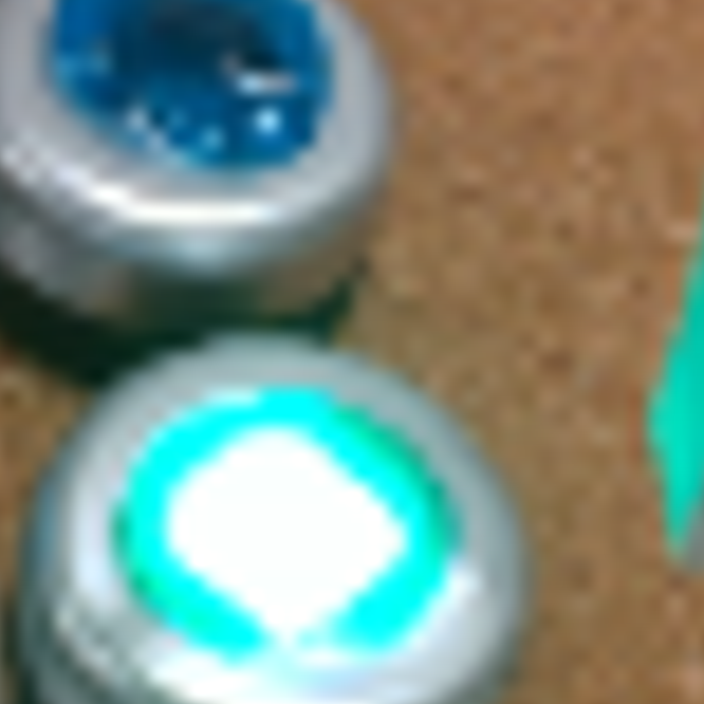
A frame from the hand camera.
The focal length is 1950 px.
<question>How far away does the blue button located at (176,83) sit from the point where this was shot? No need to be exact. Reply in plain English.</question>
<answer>Looks like 29 centimetres.</answer>
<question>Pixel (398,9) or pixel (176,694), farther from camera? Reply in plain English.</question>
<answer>Probably pixel (398,9).</answer>
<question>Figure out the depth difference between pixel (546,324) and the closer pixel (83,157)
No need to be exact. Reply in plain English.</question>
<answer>By about 5 centimetres.</answer>
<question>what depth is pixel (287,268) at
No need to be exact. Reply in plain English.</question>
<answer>Depth: 29 centimetres.</answer>
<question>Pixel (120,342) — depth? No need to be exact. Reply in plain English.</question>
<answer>It's roughly 30 centimetres from the lens.</answer>
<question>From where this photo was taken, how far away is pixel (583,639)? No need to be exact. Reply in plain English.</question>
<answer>It's about 29 centimetres away.</answer>
